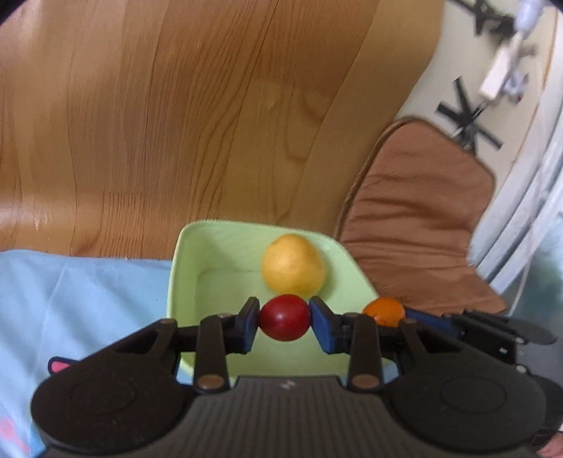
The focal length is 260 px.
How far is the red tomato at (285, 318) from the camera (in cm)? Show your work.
Actual span ~ 2.6 cm
Edges: (285, 294), (285, 341)
Span in pixels = 341 - 294 = 47 px
Distance = focal length * actual span / span in pixels = 260 * 2.6 / 47 = 14.4 cm
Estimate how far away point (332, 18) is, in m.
0.167
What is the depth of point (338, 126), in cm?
26.3
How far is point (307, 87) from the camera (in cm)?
22.0
